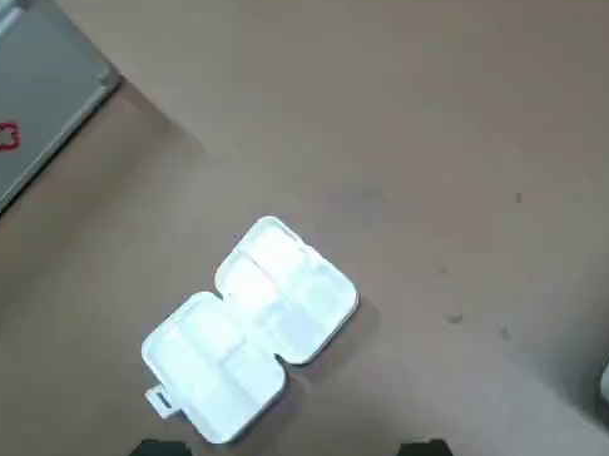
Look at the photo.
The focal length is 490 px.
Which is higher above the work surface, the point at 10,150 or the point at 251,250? Of the point at 10,150 and the point at 251,250, the point at 10,150 is higher.
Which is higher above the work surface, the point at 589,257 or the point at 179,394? Of the point at 589,257 and the point at 179,394, the point at 179,394 is higher.
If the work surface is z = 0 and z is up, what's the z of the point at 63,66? Relative to the work surface, the height of the point at 63,66 is 5.9 centimetres.
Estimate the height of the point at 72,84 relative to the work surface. Measured up from the work surface, the point at 72,84 is at 4.1 centimetres.
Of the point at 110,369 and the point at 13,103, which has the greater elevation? Of the point at 110,369 and the point at 13,103, the point at 13,103 is higher.
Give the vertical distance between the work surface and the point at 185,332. The point at 185,332 is 1.5 centimetres above the work surface.
